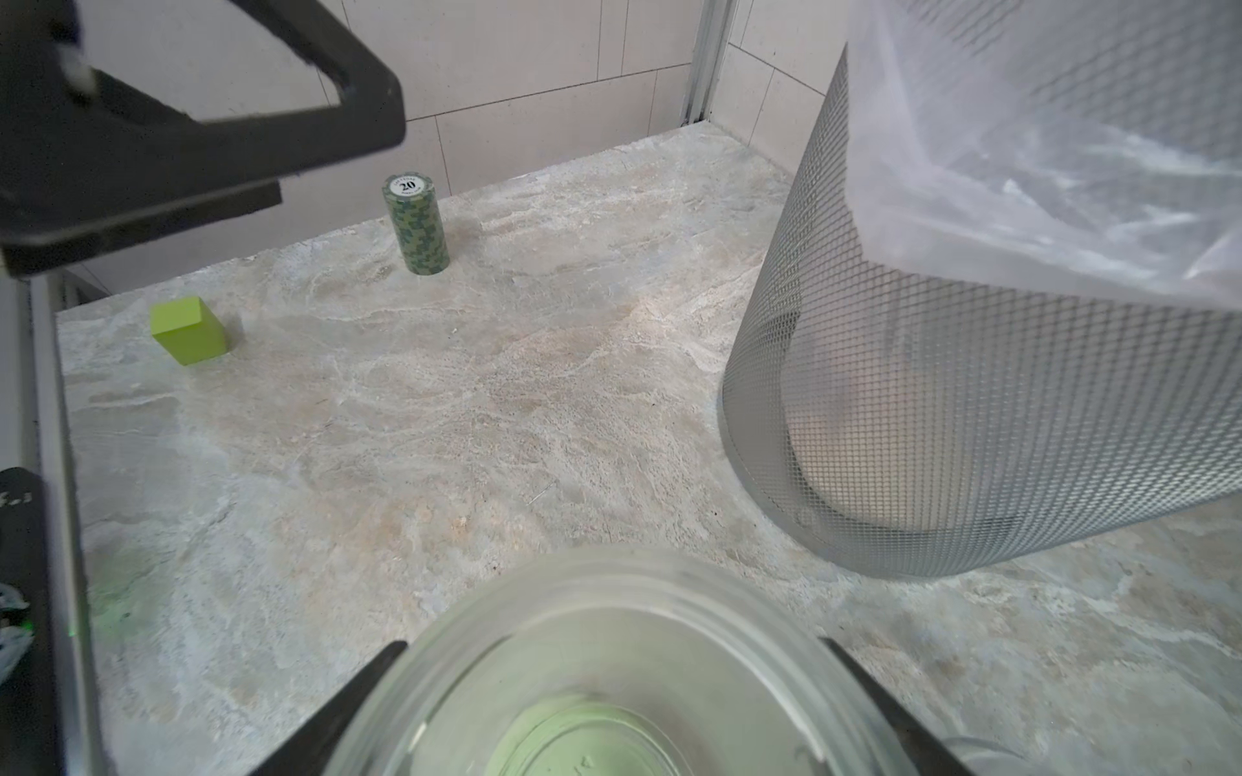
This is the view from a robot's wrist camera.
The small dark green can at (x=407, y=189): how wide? 3.9 centimetres.
